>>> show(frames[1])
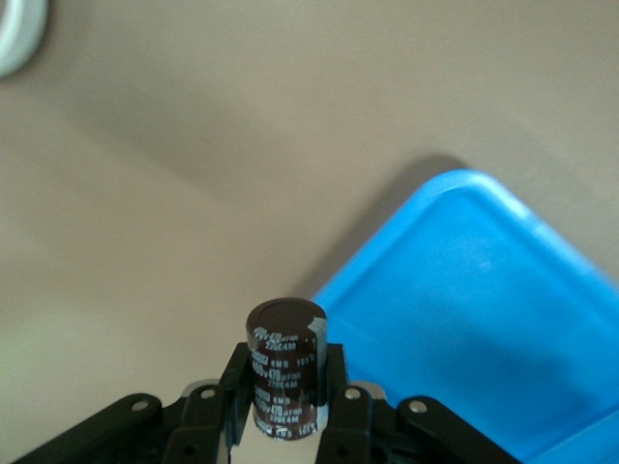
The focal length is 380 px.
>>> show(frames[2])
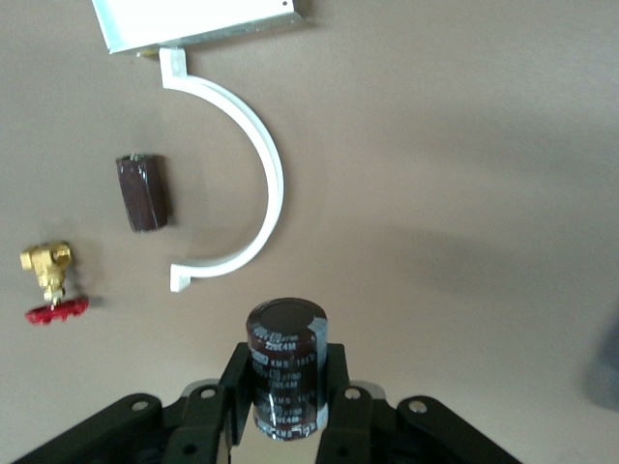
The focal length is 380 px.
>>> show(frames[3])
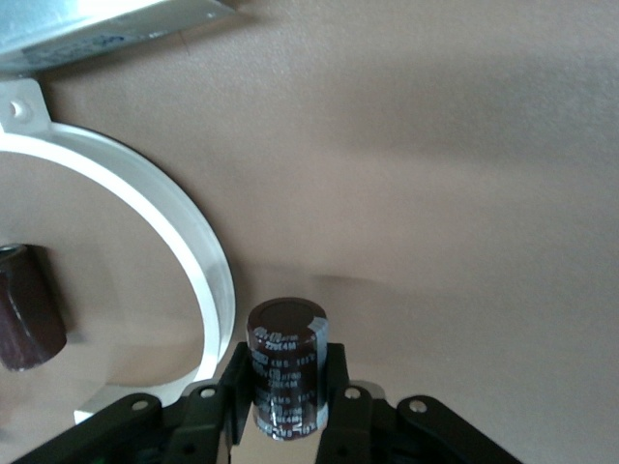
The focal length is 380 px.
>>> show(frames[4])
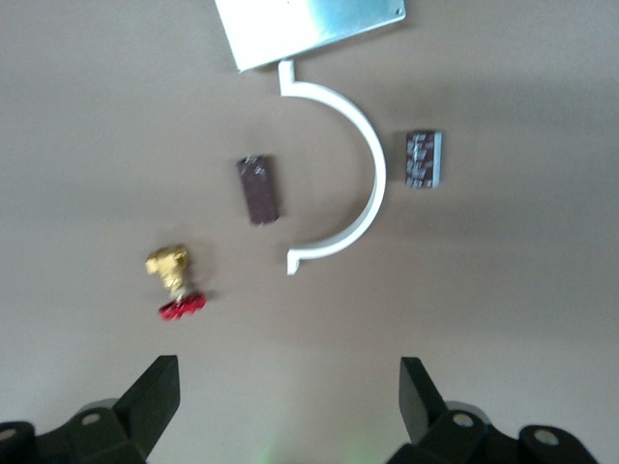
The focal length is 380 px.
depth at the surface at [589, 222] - 36.0 cm.
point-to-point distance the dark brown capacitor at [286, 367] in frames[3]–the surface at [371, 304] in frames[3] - 6.4 cm.
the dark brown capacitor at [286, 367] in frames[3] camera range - 12.8 cm.
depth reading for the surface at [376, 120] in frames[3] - 14.5 cm.
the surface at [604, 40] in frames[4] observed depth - 29.6 cm.
